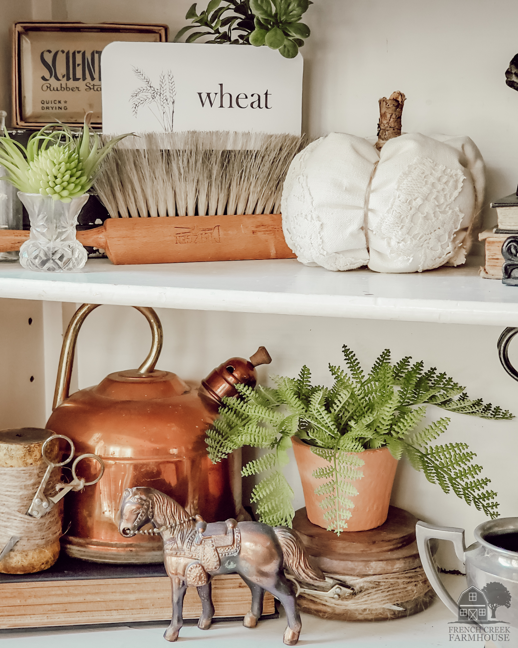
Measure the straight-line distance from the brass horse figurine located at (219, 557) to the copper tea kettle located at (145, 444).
13.4 cm.
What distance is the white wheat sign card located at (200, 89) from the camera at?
103.7 cm.
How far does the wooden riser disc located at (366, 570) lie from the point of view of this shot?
94.5 cm.
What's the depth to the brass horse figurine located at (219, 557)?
91.9 cm.
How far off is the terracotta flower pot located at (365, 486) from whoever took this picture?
97.1 cm.
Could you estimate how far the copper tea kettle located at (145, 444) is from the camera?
97.8 cm.
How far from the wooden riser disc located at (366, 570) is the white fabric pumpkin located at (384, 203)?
34.1 cm.
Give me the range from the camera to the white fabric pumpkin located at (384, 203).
87.5 cm.
